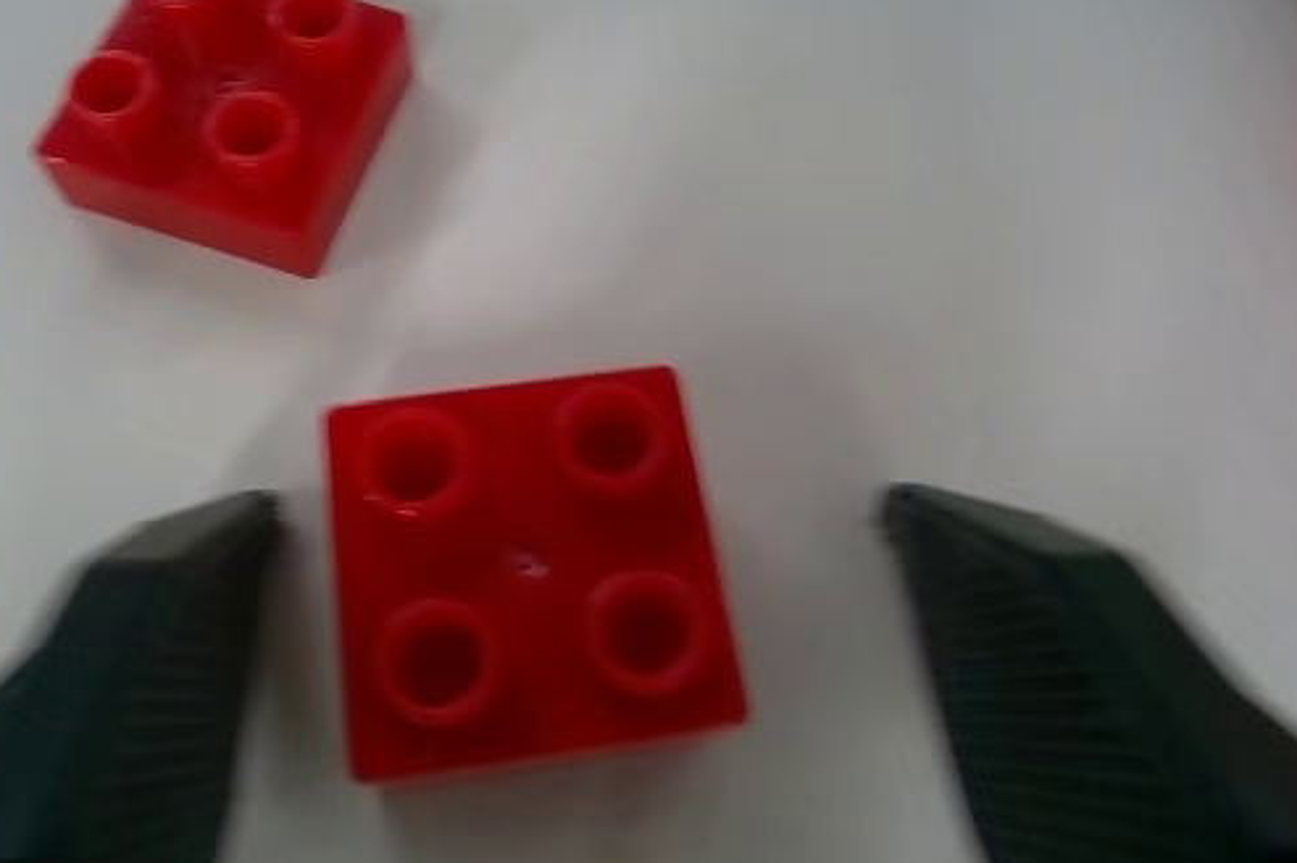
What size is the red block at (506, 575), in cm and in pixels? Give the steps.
Real span ≈ 3.2 cm
Edge pixels: (337, 598), (713, 548)
Span in pixels = √((713 - 337)² + (598 - 548)²) = 379 px
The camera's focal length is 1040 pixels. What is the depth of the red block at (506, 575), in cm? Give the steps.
Depth = focal length · real span / span in pixels = 1040 · 3.2 / 379 = 8.8 cm
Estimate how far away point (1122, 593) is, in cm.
7.3
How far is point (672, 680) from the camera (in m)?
0.08
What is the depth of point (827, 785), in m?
0.09
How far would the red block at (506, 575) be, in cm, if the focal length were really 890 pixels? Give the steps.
Depth = focal length · real span / span in pixels = 890 · 3.2 / 379 = 7.5 cm
